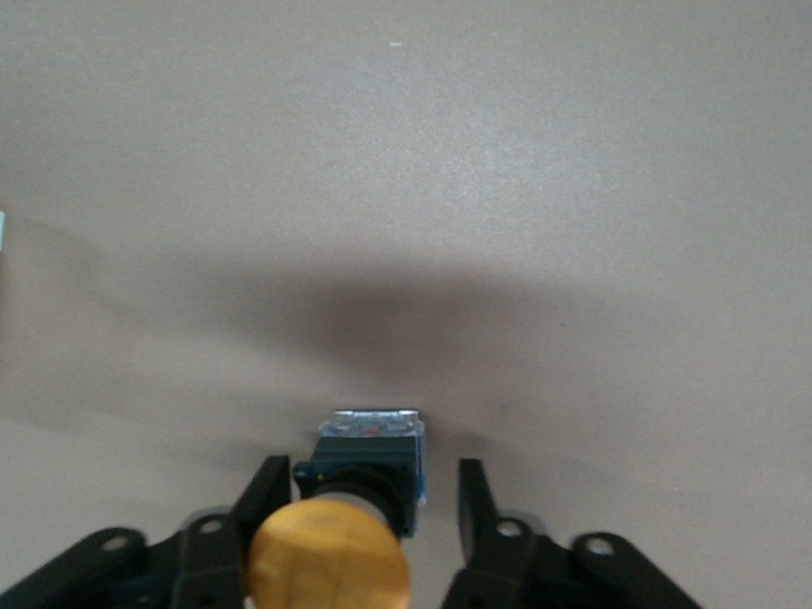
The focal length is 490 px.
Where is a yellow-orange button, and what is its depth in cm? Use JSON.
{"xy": [334, 563], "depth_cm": 10.8}
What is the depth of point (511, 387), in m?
0.183
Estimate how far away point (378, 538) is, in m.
0.110
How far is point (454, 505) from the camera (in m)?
0.192
